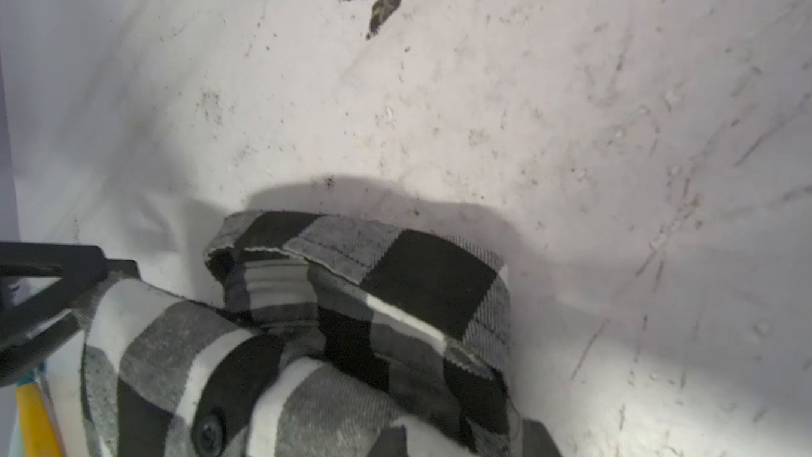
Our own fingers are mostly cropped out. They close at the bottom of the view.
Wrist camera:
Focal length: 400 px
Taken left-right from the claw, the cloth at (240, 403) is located seven centimetres left.
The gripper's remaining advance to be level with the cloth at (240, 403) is three centimetres.
